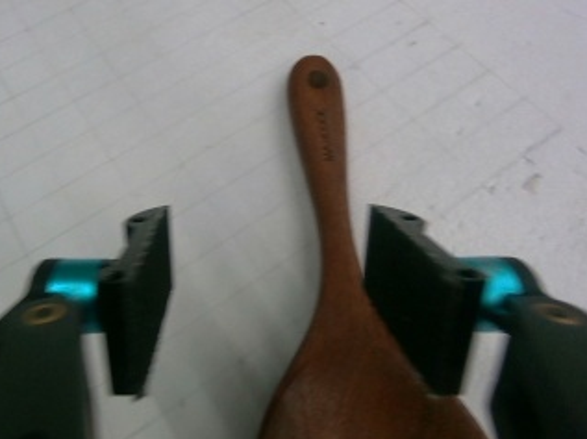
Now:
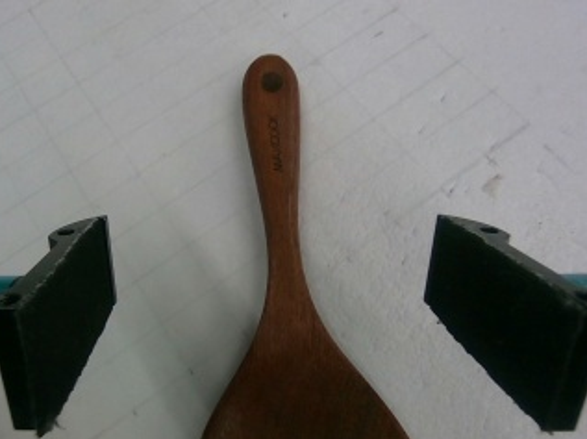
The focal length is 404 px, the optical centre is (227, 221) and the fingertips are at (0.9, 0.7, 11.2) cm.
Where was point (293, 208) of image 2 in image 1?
[345, 197]
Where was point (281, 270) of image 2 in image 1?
[338, 255]
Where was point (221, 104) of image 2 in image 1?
[262, 102]
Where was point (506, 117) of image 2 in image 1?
[539, 121]
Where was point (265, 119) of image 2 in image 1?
[313, 113]
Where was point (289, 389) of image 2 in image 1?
[351, 375]
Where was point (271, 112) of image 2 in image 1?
[318, 106]
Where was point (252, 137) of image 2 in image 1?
[300, 130]
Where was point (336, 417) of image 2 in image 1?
[400, 405]
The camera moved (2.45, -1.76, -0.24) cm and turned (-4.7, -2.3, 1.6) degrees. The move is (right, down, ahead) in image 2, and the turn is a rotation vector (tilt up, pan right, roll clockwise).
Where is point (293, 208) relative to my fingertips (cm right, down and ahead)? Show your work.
Match in image 1: (345, 197)
Lens distortion: small
With the camera's turn undone = (345, 197) rotated by (4.7, 2.3, -1.6) degrees = (363, 159)
Shift in x = 363 - 293 = 70 px
Pixels from centre = 363 - 227 = 136 px
Depth = (focal length * move right - pixels from centre * move ahead) / shift = (404 * 2.45 - 136 * (-0.24)) / 70 = (989.8 - (-32.64)) / 70 = 1022.44 / 70 = 14.6 cm
Right of the camera = (x - centre x) * depth / focal length = (293 - 227) * 14.6 / 404 = 2.4 cm
Down from the camera = (y - centre y) * depth / focal length = (208 - 221) * 14.6 / 404 = -0.5 cm
Offset = (right, down, depth) - fingertips = (2.4, -0.5, 14.6) - (0.9, 0.7, 11.2) = (1.5, -1.2, 3.4) cm
Between the fingers? no
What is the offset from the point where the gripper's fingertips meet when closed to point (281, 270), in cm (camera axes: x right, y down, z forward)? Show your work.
Match in image 1: (338, 255)
Lens distortion: small
With the camera's turn undone = (338, 255) rotated by (4.7, 2.3, -1.6) degrees = (356, 219)
Shift in x = 356 - 281 = 75 px
Pixels from centre = 356 - 227 = 129 px
Depth = (focal length * move right - pixels from centre * move ahead) / shift = (404 * 2.45 - 129 * (-0.24)) / 75 = (989.8 - (-30.96)) / 75 = 1020.76 / 75 = 13.6 cm
Right of the camera = (x - centre x) * depth / focal length = (281 - 227) * 13.6 / 404 = 1.8 cm
Down from the camera = (y - centre y) * depth / focal length = (270 - 221) * 13.6 / 404 = 1.6 cm
Offset = (right, down, depth) - fingertips = (1.8, 1.6, 13.6) - (0.9, 0.7, 11.2) = (0.9, 0.9, 2.4) cm
Between the fingers? no
